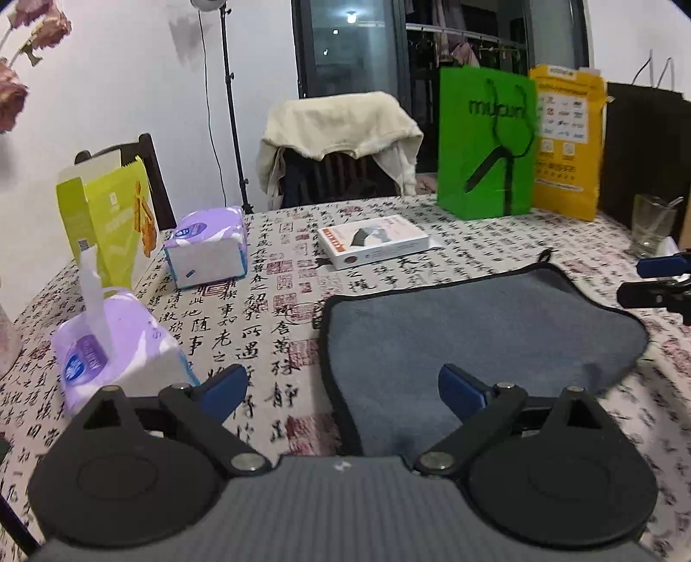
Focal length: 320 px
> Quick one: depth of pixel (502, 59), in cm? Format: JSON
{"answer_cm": 221.9}
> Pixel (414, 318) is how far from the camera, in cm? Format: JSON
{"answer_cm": 28.6}
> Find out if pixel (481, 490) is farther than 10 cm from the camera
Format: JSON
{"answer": false}
